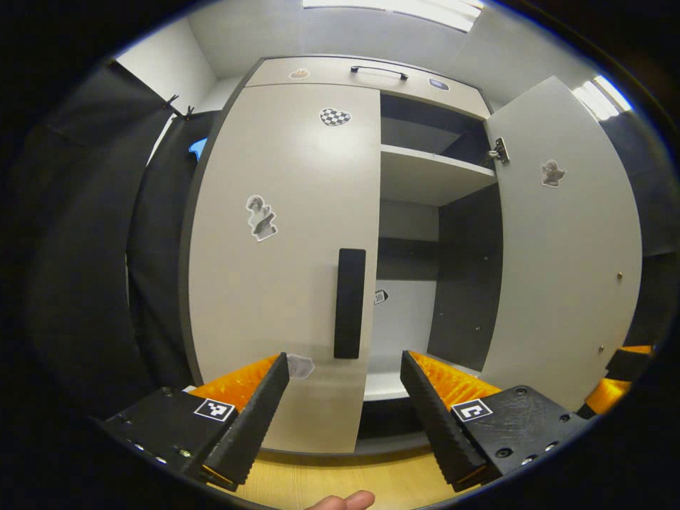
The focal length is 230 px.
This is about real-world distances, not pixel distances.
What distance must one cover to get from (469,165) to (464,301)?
0.318 meters

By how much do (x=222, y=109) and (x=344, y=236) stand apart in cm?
31.5

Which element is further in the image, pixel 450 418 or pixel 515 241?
pixel 515 241

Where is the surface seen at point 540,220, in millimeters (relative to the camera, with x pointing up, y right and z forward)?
(57, 279, 220)

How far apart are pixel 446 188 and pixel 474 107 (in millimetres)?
219

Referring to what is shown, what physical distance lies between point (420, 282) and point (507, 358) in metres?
0.325

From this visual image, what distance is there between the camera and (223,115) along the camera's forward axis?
10.15 inches

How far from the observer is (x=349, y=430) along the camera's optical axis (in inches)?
10.30

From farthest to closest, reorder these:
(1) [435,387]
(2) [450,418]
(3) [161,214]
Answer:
(3) [161,214], (1) [435,387], (2) [450,418]

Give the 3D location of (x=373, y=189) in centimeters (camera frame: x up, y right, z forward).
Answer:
(9.5, 4.2, 27.6)

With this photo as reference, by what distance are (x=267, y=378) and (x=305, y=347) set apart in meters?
0.165

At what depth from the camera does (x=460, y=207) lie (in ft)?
1.499

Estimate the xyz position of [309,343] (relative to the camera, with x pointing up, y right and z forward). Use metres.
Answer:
(-0.125, -0.039, 0.263)

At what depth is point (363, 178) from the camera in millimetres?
276

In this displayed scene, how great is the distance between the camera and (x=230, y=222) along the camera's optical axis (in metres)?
0.258

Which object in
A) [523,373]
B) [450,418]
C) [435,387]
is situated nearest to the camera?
[450,418]

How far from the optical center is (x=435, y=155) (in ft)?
0.973

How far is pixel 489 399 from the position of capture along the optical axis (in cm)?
6.0

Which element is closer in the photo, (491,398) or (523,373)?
(491,398)

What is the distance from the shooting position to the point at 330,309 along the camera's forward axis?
26.6cm

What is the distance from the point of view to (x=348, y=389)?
0.265 m

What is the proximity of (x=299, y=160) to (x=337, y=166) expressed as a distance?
5.1 cm

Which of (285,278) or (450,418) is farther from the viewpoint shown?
(285,278)
